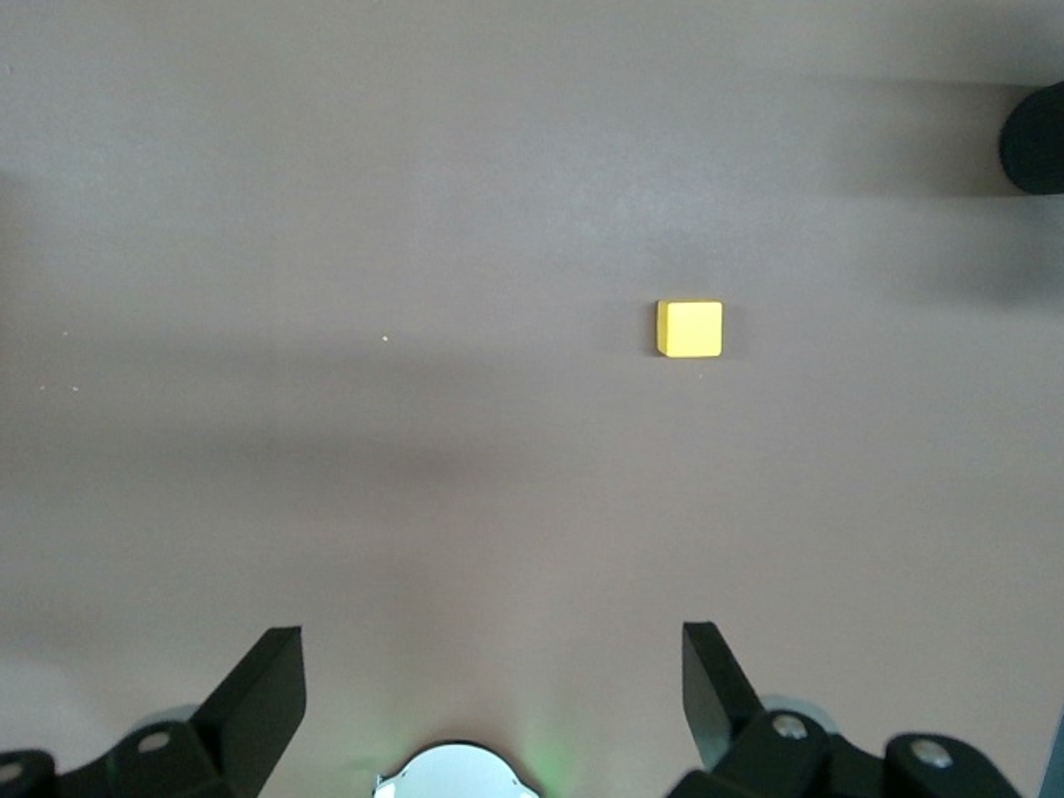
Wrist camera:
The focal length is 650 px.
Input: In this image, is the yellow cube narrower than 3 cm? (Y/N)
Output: N
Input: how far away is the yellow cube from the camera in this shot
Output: around 59.1 cm
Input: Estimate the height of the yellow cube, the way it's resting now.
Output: around 4.5 cm
